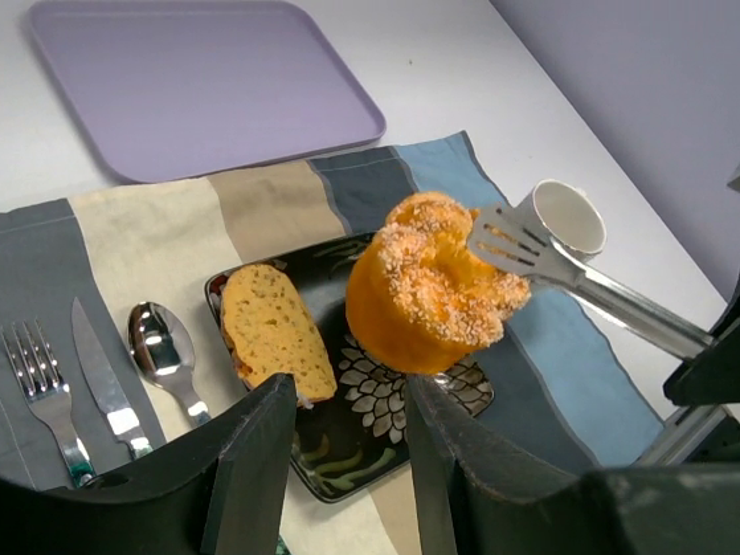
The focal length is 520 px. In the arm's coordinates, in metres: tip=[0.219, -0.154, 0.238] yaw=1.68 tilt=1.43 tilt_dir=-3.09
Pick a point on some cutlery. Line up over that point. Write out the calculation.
Cutlery: at (44, 387)
Where the gripper would land: (223, 518)
Gap right in the image ≈ -0.122 m
Gap up in the image ≈ 0.070 m
Image right, in the arm's axes = (cos(yaw), sin(yaw)) = (cos(1.68), sin(1.68)) = (-0.109, 0.994)
Image up, in the arm's axes = (-sin(yaw), cos(yaw)) = (-0.994, -0.109)
Move = gap right × image right + gap up × image up = -0.122 × (-0.109, 0.994) + 0.070 × (-0.994, -0.109) = (-0.056, -0.129) m
Target = tip + move = (0.219, -0.154) + (-0.056, -0.129) = (0.163, -0.283) m
Length of the move = √((-0.056)² + (-0.129)²) = 0.141 m
Lined up before moving (within 0.02 m)? 0.141 ≥ 0.02, so no
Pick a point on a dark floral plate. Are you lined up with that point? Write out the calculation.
Dark floral plate: at (351, 437)
Where the gripper would land: (223, 518)
Gap right in the image ≈ 0.085 m
Gap up in the image ≈ 0.062 m
Image right, in the arm's axes = (cos(yaw), sin(yaw)) = (cos(1.68), sin(1.68)) = (-0.109, 0.994)
Image up, in the arm's axes = (-sin(yaw), cos(yaw)) = (-0.994, -0.109)
Move = gap right × image right + gap up × image up = 0.085 × (-0.109, 0.994) + 0.062 × (-0.994, -0.109) = (-0.071, 0.078) m
Target = tip + move = (0.219, -0.154) + (-0.071, 0.078) = (0.148, -0.076) m
Length of the move = √((-0.071)² + 0.078²) = 0.105 m
Lined up (within 0.02 m)? 0.105 ≥ 0.02, so no
